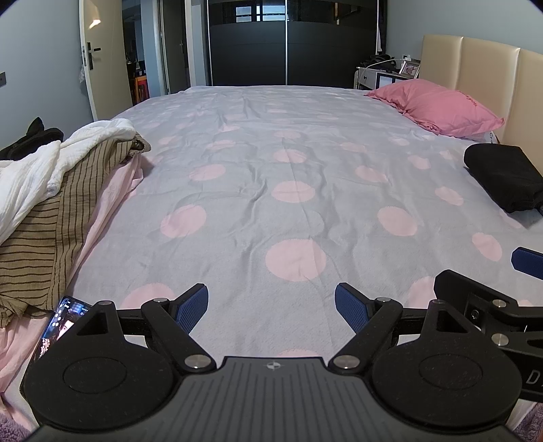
The image puts the point at [194, 18] at a depth of one hundred sixty-seven centimetres.
The image puts the point at [82, 110] at a depth of one hundred forty-four centimetres.
The image puts the point at [90, 49] at a depth of one hundred twenty-two centimetres.
The image puts the point at [225, 179] at a depth of forty-five centimetres.
The image puts the point at [171, 65] at a depth of two hundred eighty-eight centimetres.
The image puts the point at [197, 337] at a depth of twenty-two centimetres.
Along the camera's viewing axis, the point at [318, 268] is twenty-nine centimetres out.
Straight-line distance, the point at [82, 110] to the point at [318, 268]: two hundred seventeen centimetres.
